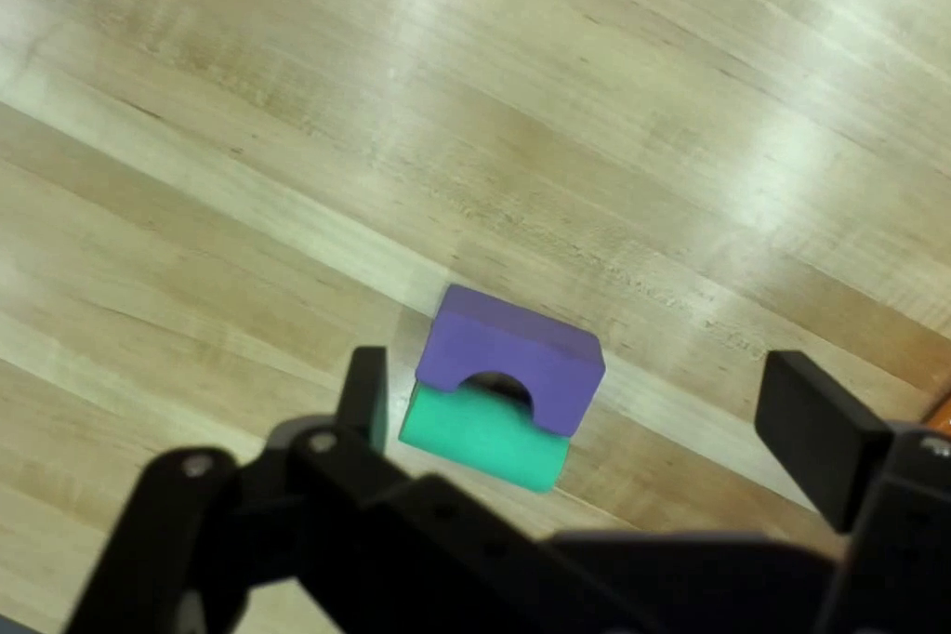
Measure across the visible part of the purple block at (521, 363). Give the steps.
Actual size ~ 7.5 cm
Edges: (432, 330), (595, 391)
Size in pixels = sqrt((595 - 432)**2 + (391 - 330)**2) = 174 px
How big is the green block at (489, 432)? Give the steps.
Actual size ~ 7.4 cm
Edges: (411, 403), (564, 460)
Size in pixels = sqrt((564 - 411)**2 + (460 - 403)**2) = 163 px
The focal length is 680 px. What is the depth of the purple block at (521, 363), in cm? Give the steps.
Depth = focal length * actual size / size in pixels = 680 * 7.5 / 174 = 29.3 cm
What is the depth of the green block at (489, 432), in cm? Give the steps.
Depth = focal length * actual size / size in pixels = 680 * 7.4 / 163 = 30.9 cm
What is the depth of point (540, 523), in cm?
36.4
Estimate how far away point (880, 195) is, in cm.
29.4
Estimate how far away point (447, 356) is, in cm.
29.7
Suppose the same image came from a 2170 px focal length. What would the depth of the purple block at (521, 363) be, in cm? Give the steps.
Depth = focal length * actual size / size in pixels = 2170 * 7.5 / 174 = 93.5 cm
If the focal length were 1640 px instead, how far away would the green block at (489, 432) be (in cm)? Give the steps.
Depth = focal length * actual size / size in pixels = 1640 * 7.4 / 163 = 74.5 cm
